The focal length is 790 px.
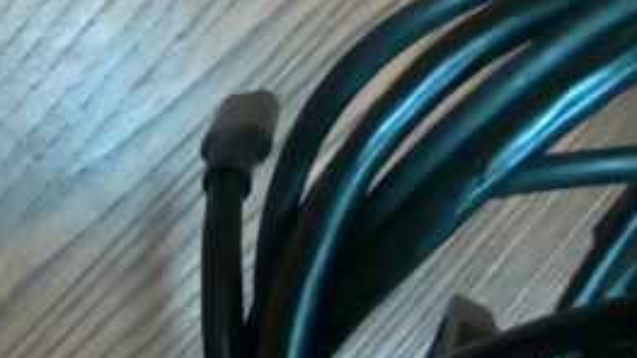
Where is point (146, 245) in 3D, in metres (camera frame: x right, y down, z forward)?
(-0.050, 0.019, 0.227)

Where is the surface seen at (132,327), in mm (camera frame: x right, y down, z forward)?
(-54, 42, 224)

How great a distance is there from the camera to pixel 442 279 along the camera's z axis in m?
0.25

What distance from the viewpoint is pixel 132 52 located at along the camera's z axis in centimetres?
22.9

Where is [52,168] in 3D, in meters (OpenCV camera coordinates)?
(-0.076, -0.003, 0.220)

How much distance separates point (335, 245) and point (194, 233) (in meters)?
0.15

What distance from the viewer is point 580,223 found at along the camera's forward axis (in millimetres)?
268

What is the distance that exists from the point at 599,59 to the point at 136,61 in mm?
169

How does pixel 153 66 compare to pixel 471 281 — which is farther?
pixel 471 281

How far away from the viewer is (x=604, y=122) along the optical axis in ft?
0.91

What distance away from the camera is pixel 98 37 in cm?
22.6

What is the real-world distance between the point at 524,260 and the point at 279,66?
101 mm

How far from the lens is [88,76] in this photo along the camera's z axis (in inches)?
8.85

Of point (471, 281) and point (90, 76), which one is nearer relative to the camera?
point (90, 76)

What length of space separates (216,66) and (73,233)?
0.213 ft

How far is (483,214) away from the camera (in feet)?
0.85

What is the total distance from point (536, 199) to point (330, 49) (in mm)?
84

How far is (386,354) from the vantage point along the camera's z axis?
246 millimetres

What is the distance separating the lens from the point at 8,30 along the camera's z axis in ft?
0.72

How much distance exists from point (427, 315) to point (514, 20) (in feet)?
0.57
